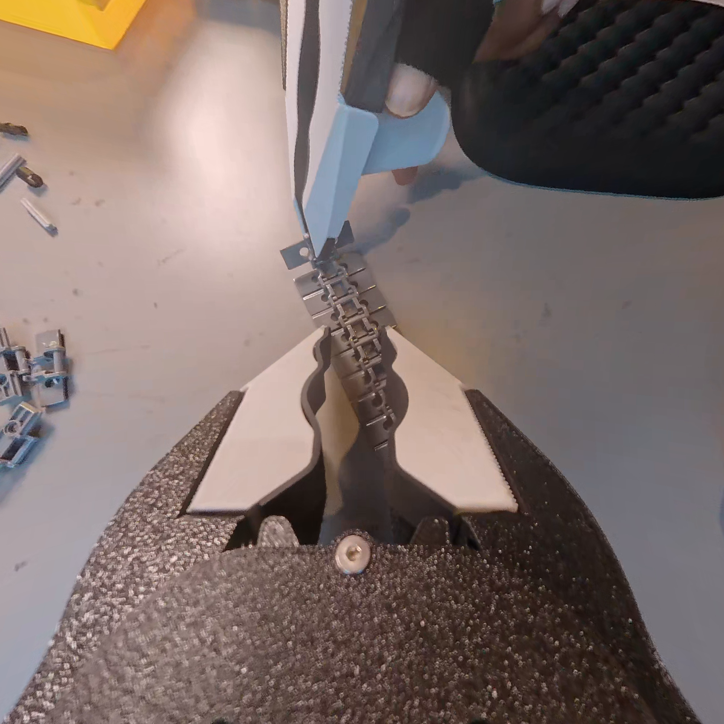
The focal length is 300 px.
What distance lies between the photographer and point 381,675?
40mm

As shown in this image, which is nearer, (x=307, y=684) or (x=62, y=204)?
(x=307, y=684)

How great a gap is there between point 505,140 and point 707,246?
12.8 centimetres

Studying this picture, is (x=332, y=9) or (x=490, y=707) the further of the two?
(x=332, y=9)

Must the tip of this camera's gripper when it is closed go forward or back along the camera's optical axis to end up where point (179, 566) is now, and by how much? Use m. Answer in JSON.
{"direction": "back", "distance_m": 0.099}

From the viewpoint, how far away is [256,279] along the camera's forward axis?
0.538 ft

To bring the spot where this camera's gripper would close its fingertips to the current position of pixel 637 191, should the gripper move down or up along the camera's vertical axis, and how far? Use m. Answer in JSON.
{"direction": "up", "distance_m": 0.083}

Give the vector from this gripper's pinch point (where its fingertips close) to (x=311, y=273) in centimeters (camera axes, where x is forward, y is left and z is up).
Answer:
(1.1, 2.7, 3.3)

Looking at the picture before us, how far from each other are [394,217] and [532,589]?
172 millimetres

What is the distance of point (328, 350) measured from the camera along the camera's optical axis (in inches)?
5.07

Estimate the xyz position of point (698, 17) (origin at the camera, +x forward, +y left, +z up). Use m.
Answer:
(0.178, -0.197, 0.202)

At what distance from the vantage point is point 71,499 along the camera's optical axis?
0.458 feet

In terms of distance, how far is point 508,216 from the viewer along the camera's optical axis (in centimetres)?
17.3

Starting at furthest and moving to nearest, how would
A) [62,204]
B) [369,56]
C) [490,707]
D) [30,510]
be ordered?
[62,204], [30,510], [369,56], [490,707]

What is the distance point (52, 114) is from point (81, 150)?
34 millimetres

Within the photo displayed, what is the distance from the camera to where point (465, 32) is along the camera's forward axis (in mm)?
91

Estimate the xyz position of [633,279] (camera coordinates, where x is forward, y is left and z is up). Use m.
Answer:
(0.165, -0.148, 0.045)

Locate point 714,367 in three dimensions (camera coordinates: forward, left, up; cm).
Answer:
(15.5, -18.0, -0.3)

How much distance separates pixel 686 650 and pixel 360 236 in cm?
24.1

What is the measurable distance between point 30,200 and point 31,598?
0.663 feet

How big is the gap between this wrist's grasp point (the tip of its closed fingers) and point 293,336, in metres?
0.036

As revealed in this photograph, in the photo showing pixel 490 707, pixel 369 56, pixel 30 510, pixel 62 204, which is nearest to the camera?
pixel 490 707

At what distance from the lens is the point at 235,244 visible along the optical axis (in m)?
0.168

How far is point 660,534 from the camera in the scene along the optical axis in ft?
0.454

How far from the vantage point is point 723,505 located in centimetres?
14.1

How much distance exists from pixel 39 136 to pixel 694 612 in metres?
0.418

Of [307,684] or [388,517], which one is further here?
[388,517]
